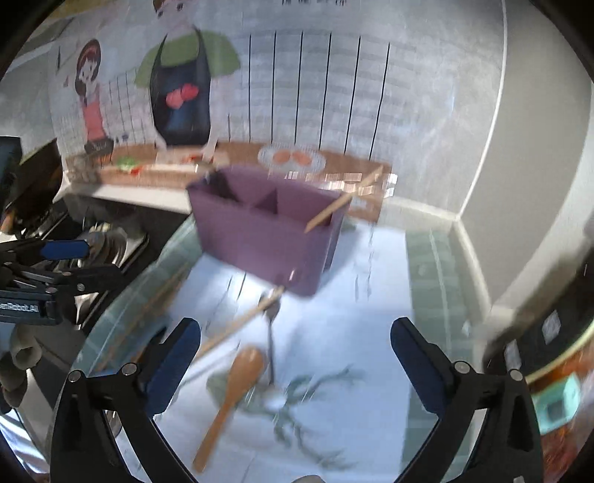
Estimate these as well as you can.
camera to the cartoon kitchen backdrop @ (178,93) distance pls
approximately 31.1cm
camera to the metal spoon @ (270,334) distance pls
approximately 23.9cm
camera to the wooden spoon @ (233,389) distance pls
approximately 18.5cm
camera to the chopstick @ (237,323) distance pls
approximately 24.7cm
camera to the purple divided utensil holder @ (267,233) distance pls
approximately 22.8cm
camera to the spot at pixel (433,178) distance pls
approximately 30.9cm
